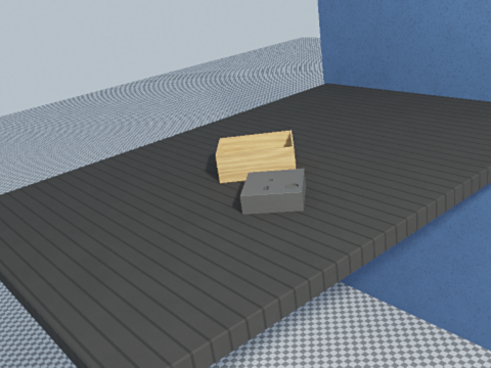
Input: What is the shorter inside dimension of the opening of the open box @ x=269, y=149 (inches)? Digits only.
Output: 3.5
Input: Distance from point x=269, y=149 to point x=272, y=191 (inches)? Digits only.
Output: 5.3
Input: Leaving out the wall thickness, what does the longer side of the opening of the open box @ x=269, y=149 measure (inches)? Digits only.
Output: 5.1
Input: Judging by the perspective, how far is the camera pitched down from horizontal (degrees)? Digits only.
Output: 22
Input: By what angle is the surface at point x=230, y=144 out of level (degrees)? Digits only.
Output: 90
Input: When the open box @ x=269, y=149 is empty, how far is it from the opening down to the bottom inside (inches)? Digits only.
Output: 1.9
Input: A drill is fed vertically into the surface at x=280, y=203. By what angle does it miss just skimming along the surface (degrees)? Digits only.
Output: 0
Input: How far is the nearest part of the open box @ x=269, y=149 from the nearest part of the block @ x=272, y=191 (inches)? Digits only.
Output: 1.7
